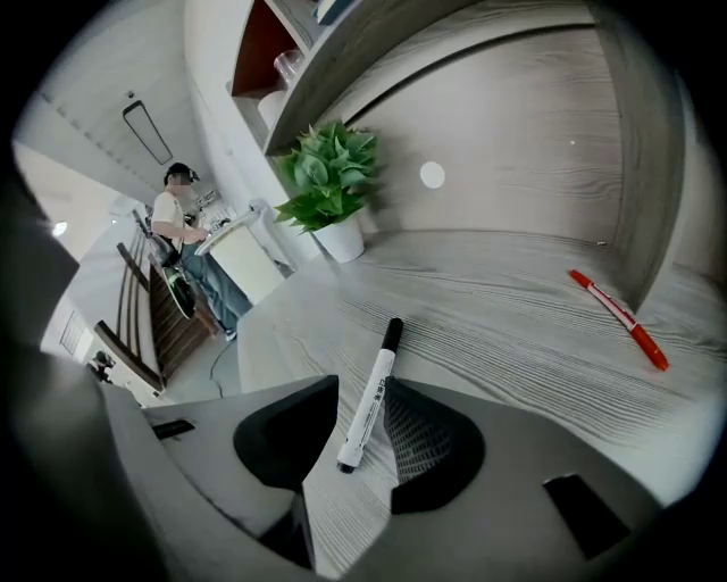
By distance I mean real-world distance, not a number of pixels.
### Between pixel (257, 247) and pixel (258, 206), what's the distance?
35.3 cm

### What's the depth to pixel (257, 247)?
103.7 cm

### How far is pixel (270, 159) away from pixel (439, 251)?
46.1 cm

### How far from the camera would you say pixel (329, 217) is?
33.2 cm

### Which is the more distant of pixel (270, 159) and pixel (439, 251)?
Pixel (270, 159)

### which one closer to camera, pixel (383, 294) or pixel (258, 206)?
Pixel (383, 294)

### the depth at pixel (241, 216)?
90.3 cm

